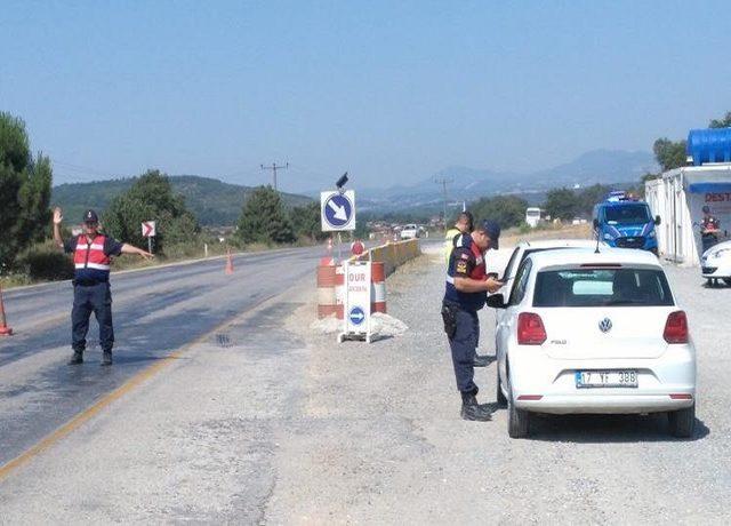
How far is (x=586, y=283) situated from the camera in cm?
945

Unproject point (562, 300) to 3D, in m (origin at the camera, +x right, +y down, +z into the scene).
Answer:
(1.66, 0.31, 9.37)

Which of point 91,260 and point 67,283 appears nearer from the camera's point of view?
point 91,260

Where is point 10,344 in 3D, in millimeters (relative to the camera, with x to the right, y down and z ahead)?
(-5682, 1308, 17766)

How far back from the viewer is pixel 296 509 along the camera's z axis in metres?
7.27

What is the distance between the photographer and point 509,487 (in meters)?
7.76

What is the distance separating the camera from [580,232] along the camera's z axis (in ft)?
214

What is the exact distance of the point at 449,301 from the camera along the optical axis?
34.1 feet

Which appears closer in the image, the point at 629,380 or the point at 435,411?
the point at 629,380

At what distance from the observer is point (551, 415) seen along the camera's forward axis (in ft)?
34.7

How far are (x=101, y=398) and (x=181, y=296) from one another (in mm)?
17076

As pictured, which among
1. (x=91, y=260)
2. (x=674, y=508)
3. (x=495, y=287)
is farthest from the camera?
(x=91, y=260)

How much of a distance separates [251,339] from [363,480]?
1015cm

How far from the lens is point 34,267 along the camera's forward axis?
47625 millimetres

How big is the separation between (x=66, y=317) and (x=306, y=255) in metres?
39.9

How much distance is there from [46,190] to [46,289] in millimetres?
11412

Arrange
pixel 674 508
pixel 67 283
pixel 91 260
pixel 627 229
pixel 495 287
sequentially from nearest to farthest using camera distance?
pixel 674 508, pixel 495 287, pixel 91 260, pixel 627 229, pixel 67 283

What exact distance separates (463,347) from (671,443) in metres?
2.07

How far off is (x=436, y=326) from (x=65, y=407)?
8886mm

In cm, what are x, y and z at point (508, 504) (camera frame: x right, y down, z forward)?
(94, 159, 729)

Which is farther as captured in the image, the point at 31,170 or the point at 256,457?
the point at 31,170

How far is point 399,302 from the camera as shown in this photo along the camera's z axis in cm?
2439

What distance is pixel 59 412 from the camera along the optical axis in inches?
436
